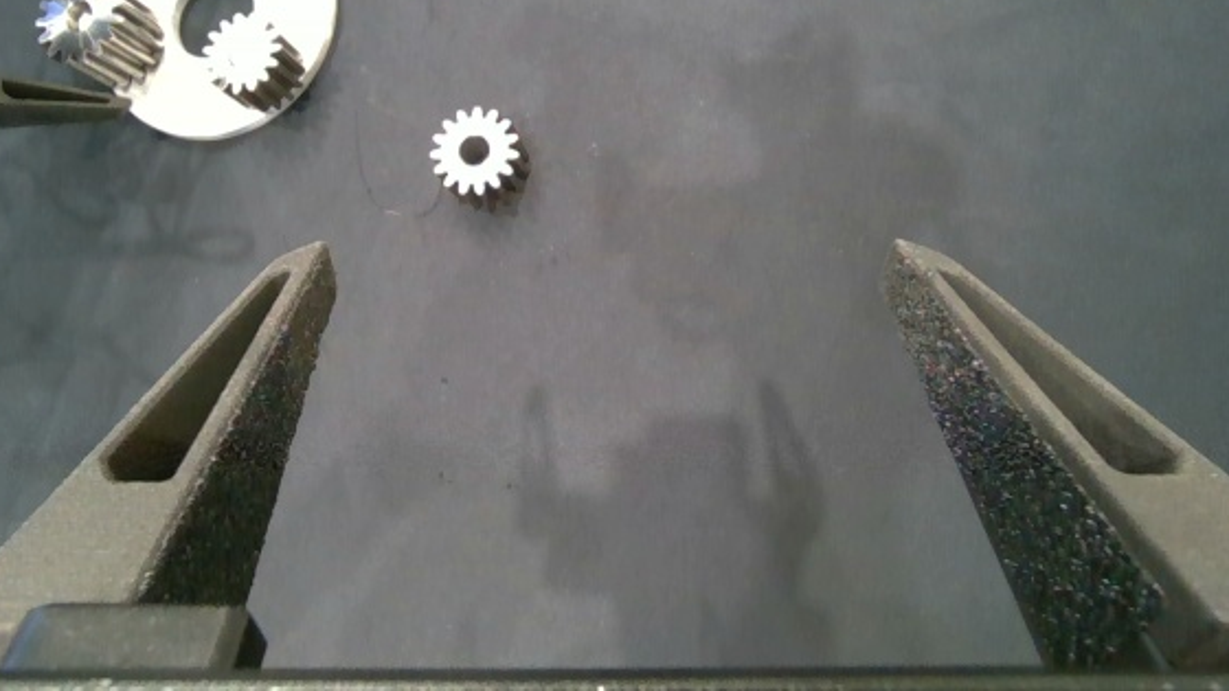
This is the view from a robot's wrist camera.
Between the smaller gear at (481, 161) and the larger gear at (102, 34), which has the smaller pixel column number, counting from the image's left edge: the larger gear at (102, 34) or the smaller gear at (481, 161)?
the larger gear
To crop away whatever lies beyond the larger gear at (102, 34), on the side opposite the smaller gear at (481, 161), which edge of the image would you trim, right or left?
left
